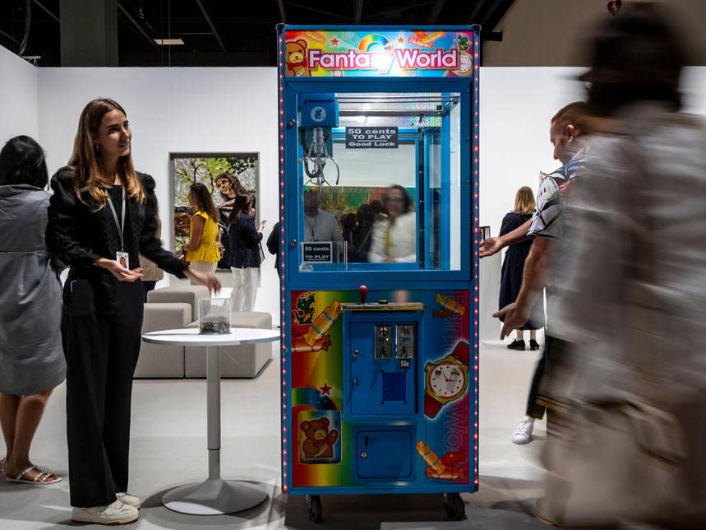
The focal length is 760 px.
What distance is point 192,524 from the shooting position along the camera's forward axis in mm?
3200

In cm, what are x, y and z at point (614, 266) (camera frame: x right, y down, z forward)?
(48, 0, 137)

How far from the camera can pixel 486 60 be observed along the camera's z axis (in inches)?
635

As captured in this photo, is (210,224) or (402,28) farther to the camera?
(210,224)

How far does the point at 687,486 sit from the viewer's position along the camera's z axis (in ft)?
4.59

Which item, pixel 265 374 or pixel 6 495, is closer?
pixel 6 495

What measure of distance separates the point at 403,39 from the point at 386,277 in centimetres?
97

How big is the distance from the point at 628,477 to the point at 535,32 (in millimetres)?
11190

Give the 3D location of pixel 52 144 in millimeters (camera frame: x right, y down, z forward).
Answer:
(-3738, -1499, 9632)

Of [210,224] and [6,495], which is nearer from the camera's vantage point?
[6,495]

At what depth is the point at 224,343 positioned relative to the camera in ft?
10.6

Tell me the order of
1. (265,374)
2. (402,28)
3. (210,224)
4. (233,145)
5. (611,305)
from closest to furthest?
(611,305) < (402,28) < (265,374) < (210,224) < (233,145)

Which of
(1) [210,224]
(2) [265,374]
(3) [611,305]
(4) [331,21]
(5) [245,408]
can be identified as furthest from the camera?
(4) [331,21]

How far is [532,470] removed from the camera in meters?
3.86

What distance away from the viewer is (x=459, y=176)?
3143 millimetres

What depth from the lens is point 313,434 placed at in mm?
3214

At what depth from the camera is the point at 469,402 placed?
320cm

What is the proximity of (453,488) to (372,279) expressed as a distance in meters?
0.94

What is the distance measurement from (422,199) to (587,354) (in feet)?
6.41

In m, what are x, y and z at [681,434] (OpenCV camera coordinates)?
(0.60, 0.31, 1.38)

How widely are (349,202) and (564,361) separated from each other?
1.84 m

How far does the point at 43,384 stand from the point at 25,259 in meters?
0.61

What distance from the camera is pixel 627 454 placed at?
140 centimetres
